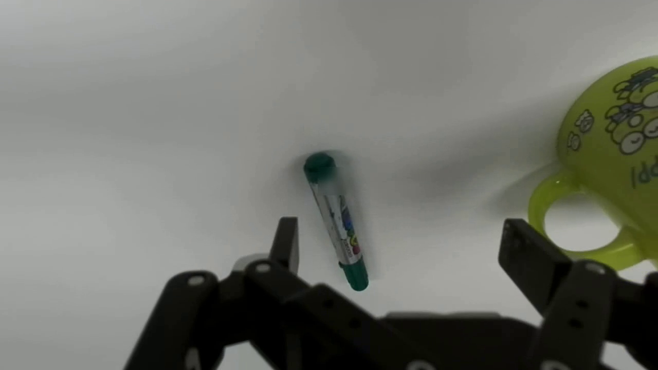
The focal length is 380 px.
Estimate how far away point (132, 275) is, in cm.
30.5
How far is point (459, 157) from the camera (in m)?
0.236
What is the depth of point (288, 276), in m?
0.112
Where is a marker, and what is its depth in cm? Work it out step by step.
Pixel: (338, 226)
Edges: (326, 226), (352, 216)
Size in pixels = √((352 - 326)² + (226 - 216)²) = 28 px
True size ≈ 1.9 cm
Depth = focal length × true size / size in pixels = 380 × 1.9 / 28 = 25.8 cm
